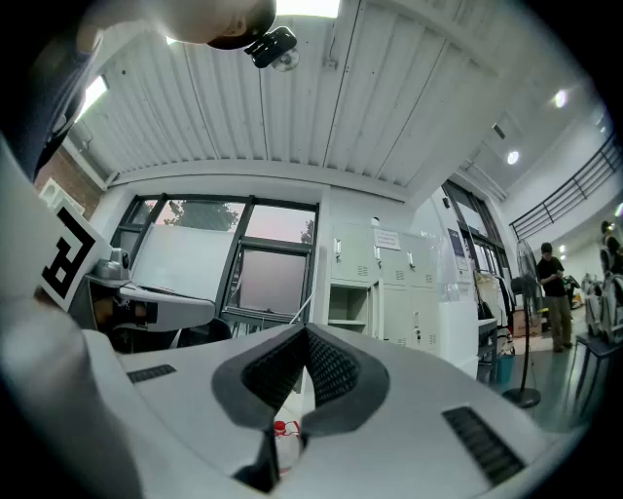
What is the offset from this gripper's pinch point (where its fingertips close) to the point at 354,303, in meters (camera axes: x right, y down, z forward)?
(0.353, 0.341, 0.951)

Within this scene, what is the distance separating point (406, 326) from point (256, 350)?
3.475ft

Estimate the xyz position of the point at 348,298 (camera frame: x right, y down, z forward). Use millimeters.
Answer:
(334, 405, 1213)

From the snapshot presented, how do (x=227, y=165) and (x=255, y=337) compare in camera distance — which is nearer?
(x=255, y=337)

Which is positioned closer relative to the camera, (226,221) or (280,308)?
(280,308)

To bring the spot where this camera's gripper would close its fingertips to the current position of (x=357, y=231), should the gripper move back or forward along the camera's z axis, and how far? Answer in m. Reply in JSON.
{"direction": "forward", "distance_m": 0.908}

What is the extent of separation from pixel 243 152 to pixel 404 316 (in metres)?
2.35

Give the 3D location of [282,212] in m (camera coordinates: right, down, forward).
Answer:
(-0.360, -0.527, 1.949)

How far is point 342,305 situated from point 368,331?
43.9 centimetres

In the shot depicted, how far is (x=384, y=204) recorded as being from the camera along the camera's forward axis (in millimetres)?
1787

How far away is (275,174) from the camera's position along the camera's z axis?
5.502 feet

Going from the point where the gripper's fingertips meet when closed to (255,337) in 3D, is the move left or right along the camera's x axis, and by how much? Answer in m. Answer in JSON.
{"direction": "left", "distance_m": 0.028}

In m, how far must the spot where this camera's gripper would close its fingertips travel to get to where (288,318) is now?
1.53

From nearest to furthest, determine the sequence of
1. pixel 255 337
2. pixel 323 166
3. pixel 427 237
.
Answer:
pixel 255 337 < pixel 427 237 < pixel 323 166

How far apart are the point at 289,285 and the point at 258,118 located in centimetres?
185.1

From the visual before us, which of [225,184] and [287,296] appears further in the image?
[225,184]

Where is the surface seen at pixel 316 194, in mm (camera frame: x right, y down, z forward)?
(98, -731, 1805)

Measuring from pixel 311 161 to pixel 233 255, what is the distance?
1475mm

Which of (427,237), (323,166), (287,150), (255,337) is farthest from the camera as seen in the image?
(323,166)

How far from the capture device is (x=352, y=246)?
0.96 meters

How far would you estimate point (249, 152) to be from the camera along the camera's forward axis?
62.34 inches

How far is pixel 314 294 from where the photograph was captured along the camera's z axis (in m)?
1.19

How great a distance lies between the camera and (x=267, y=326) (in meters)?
1.38

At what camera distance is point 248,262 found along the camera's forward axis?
5.435ft

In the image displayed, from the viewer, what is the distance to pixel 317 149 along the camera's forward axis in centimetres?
151.9

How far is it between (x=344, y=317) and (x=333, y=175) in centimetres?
161.5

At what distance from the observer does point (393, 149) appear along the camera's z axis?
134.7 centimetres
